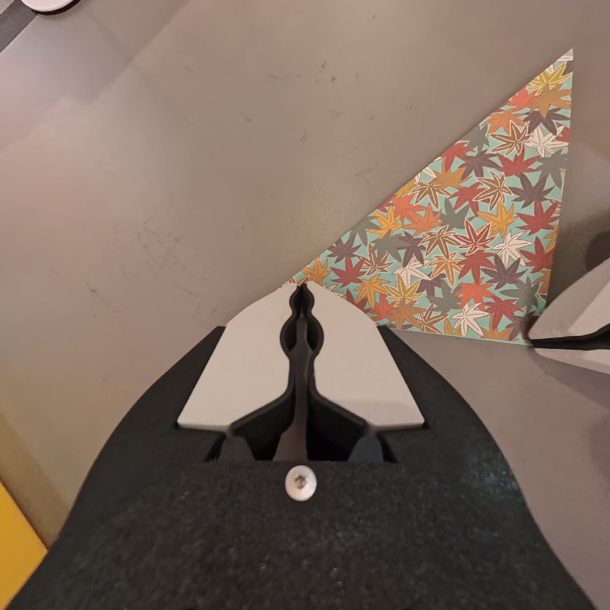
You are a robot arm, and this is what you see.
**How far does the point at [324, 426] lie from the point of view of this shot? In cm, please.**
It's 7.2 cm away.

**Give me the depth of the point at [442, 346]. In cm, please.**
13.5 cm or so.

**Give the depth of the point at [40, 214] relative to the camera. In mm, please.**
Estimated at 170 mm.

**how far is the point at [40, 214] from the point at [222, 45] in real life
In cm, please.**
Estimated: 16.3 cm.

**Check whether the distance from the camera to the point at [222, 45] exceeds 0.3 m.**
No.

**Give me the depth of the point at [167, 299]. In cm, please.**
I'd say 15.5 cm.

